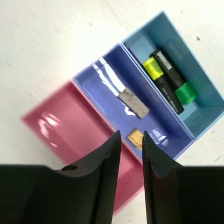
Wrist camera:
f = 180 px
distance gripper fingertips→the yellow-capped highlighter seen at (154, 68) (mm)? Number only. 170
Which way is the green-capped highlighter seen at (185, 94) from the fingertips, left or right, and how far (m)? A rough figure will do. right by 0.08
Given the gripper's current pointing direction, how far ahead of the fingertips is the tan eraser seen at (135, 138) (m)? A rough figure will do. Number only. 0.08
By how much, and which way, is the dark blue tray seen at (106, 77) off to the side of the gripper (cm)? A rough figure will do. left by 5
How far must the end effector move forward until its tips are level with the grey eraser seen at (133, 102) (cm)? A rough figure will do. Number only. 12
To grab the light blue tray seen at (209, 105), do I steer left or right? right
